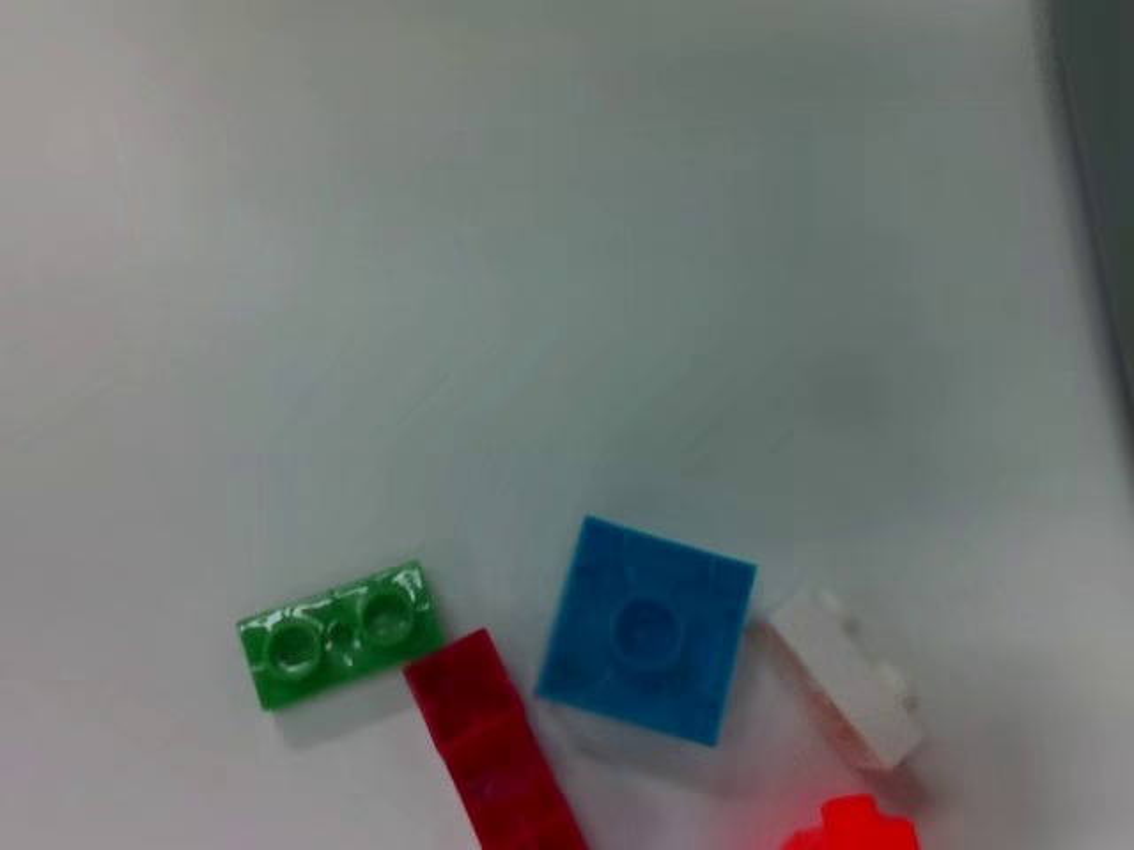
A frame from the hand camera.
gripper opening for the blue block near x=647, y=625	1.3 inches.
